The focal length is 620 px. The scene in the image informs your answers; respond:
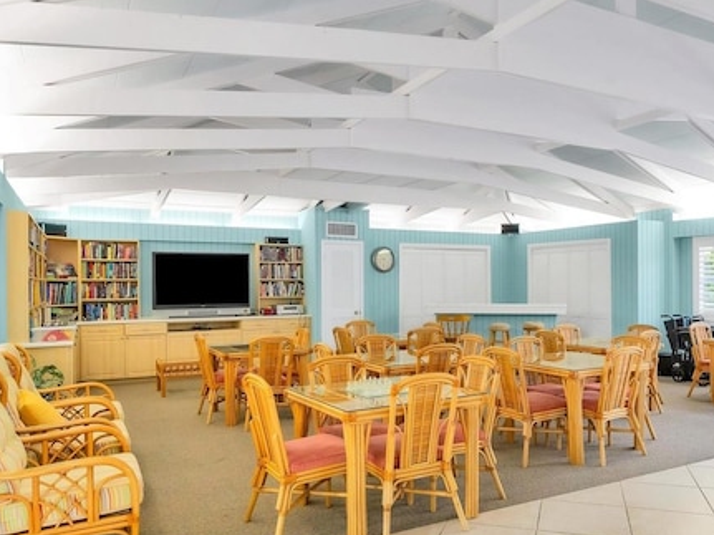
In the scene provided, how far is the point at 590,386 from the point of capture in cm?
543

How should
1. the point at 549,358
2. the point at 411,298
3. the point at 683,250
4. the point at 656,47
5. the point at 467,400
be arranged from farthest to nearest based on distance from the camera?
the point at 411,298 > the point at 683,250 > the point at 549,358 > the point at 656,47 > the point at 467,400

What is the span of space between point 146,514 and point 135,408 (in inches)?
142

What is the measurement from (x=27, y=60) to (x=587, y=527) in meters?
4.63

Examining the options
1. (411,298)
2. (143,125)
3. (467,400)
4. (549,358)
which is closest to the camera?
(467,400)

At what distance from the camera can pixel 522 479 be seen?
4.29 meters

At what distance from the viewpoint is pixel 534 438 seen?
18.1 ft

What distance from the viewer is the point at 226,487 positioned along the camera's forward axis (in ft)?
14.1

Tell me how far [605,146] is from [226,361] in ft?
14.2

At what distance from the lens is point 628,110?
590cm

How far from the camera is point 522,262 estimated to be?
11.5m

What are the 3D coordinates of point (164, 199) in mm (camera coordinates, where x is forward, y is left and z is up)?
(9690, 2897, 1030)

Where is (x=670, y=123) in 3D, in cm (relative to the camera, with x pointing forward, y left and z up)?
(668, -350, 161)

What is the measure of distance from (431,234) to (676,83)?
684 cm

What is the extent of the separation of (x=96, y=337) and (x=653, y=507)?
777 cm

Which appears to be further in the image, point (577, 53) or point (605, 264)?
point (605, 264)

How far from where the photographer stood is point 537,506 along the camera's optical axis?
3777mm

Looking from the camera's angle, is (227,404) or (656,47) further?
(227,404)

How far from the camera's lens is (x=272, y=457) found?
3.39m

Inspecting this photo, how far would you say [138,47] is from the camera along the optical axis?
3.42m

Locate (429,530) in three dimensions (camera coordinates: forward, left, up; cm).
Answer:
(346, -42, -149)

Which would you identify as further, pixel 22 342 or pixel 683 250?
pixel 683 250

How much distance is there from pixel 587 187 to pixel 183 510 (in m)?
7.81
